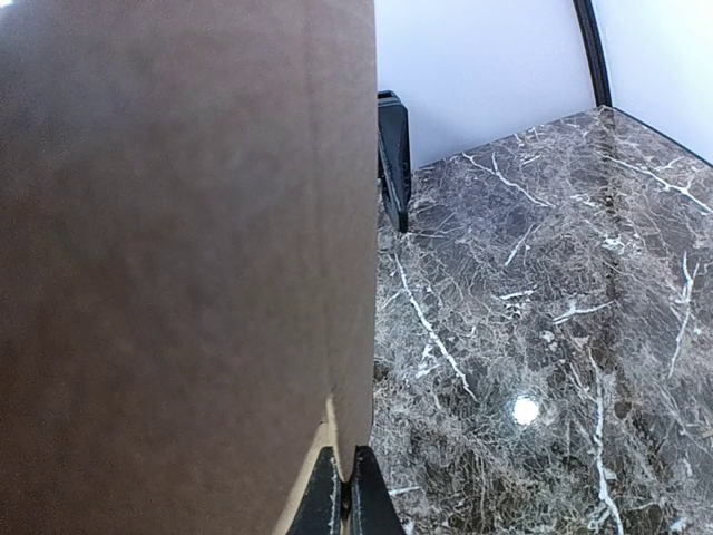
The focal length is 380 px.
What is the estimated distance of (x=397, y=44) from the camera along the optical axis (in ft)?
2.118

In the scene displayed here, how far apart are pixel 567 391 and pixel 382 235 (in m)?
0.392

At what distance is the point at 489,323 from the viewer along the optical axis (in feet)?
1.284

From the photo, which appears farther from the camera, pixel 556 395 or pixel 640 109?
pixel 640 109

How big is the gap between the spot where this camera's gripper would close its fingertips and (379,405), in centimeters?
29.8

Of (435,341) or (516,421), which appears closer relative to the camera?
(516,421)

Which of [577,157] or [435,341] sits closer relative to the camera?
[435,341]

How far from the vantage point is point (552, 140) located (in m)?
0.614

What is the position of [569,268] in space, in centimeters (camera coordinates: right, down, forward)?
(26.0, -0.1, 39.2)

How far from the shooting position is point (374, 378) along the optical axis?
1.326 feet

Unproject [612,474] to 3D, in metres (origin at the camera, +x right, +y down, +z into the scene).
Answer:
(0.207, 0.160, 0.217)

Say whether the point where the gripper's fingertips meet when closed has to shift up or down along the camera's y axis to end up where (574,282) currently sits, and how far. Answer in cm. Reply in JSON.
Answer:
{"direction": "up", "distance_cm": 3.6}

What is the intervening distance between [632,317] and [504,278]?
0.162 meters

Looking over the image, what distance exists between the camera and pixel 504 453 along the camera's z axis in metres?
0.279

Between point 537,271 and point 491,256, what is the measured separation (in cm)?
6.9

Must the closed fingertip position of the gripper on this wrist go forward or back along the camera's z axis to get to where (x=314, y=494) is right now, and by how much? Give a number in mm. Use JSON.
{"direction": "back", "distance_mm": 24}

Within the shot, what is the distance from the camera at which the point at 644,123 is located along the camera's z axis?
55.5 centimetres

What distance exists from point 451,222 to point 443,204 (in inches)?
2.27

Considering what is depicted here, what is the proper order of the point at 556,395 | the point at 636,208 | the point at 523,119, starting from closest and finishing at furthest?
the point at 556,395 < the point at 636,208 < the point at 523,119

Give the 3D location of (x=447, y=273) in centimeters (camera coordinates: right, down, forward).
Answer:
(13.1, 0.6, 48.1)

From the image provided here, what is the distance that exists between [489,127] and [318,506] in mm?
819

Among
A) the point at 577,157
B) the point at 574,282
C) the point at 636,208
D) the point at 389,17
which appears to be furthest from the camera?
the point at 389,17

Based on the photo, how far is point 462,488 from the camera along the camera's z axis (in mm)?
271

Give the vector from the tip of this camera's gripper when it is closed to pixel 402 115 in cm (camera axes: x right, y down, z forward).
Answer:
(3.3, -14.2, 11.7)

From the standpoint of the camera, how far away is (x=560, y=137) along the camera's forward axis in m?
0.610

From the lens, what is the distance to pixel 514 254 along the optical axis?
1.483 ft

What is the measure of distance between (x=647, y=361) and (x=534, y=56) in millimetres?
656
